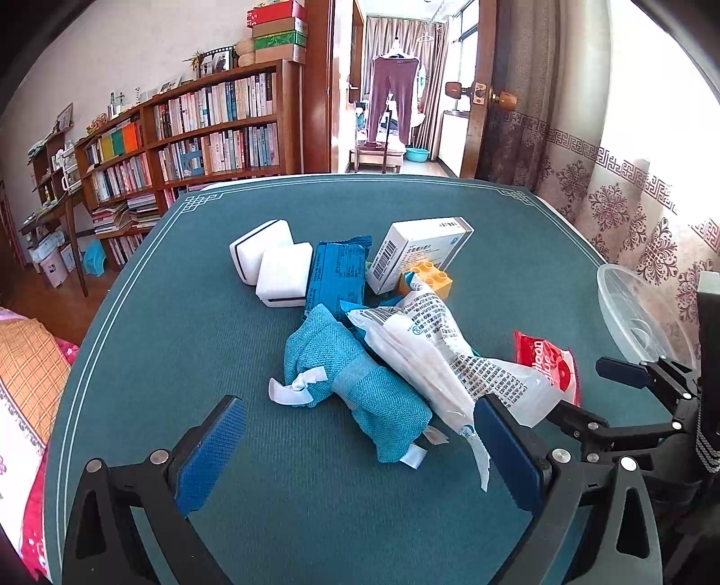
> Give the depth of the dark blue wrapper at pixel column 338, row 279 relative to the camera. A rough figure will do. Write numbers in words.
Twenty-three centimetres.
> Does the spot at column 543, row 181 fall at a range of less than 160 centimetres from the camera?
Yes.
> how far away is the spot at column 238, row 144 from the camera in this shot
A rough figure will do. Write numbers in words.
One hundred three centimetres.
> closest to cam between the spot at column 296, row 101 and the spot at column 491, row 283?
The spot at column 491, row 283.
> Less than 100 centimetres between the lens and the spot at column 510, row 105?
Yes.
